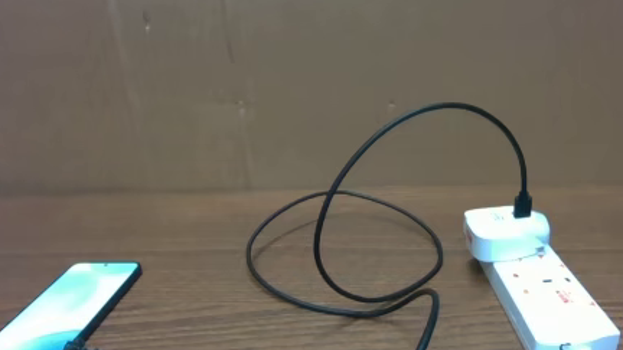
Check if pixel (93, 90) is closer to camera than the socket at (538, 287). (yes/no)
No.

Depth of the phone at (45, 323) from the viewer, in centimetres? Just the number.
40

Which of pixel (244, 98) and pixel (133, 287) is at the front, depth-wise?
pixel (133, 287)

